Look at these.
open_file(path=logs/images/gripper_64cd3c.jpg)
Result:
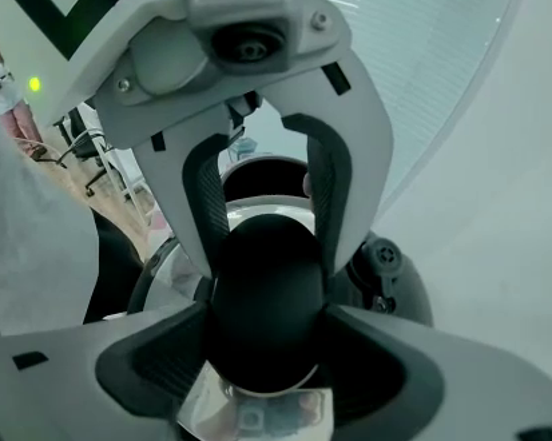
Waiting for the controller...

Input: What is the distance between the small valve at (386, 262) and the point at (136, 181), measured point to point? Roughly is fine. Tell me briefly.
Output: ~1.20 meters
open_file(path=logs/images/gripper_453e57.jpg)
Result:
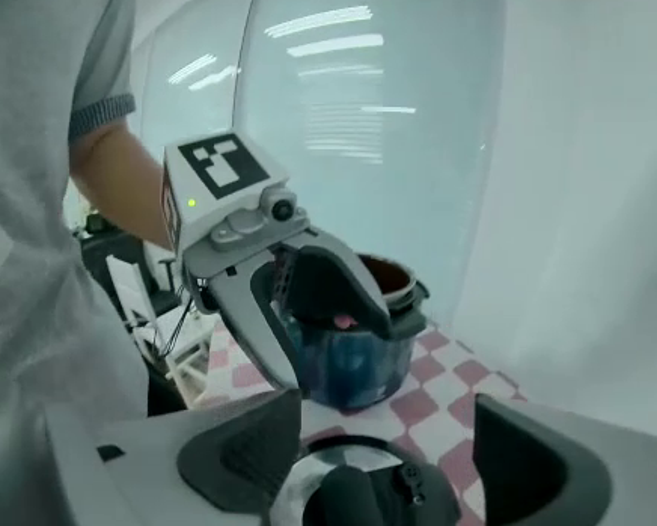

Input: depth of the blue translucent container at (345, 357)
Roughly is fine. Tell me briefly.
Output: Close to 0.30 meters.
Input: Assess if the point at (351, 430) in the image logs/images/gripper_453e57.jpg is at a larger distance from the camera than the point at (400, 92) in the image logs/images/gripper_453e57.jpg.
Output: No
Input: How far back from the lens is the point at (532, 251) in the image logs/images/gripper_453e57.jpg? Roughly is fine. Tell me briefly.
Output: About 0.56 meters.
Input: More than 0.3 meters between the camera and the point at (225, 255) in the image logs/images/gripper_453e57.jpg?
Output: No
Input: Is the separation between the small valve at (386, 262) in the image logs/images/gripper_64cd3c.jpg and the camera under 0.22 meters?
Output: Yes
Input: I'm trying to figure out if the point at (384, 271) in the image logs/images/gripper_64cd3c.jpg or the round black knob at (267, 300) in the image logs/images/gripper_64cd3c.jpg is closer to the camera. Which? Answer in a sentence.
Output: Pretty sure it's the round black knob at (267, 300) in the image logs/images/gripper_64cd3c.jpg.
